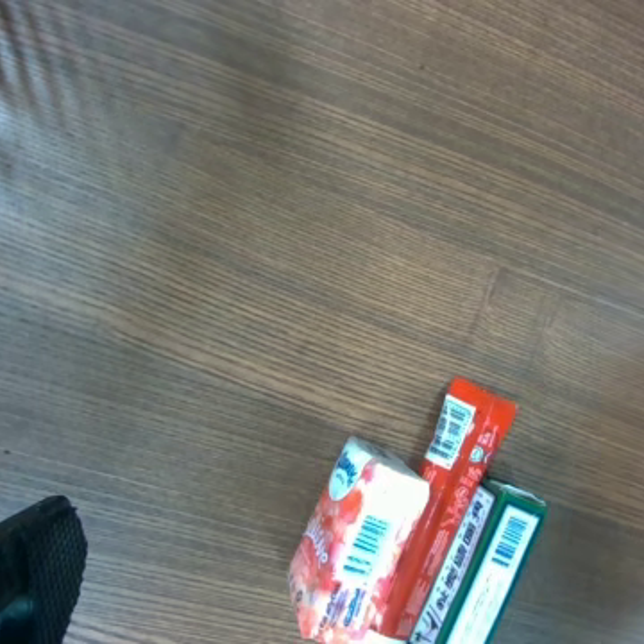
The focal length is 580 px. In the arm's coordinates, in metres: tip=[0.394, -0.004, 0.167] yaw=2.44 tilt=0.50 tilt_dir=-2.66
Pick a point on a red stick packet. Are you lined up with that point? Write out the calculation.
Red stick packet: pixel (476, 417)
Going straight down, the gripper lands at: (292, 397)
Error right in the image ≈ 0.089 m
Error up in the image ≈ -0.010 m
Image right, in the arm's axes = (cos(yaw), sin(yaw)) = (cos(2.44), sin(2.44)) = (-0.764, 0.645)
Image up, in the arm's axes = (-sin(yaw), cos(yaw)) = (-0.645, -0.764)
Move = error right · image right + error up · image up = 0.089 · (-0.764, 0.645) + (-0.010) · (-0.645, -0.764) = (-0.062, 0.065) m
Target = tip + move = (0.394, -0.004) + (-0.062, 0.065) = (0.332, 0.061) m
Length of the move = √((-0.062)² + 0.065²) = 0.090 m
Lined up (within 0.02 m)? 0.090 ≥ 0.02, so no
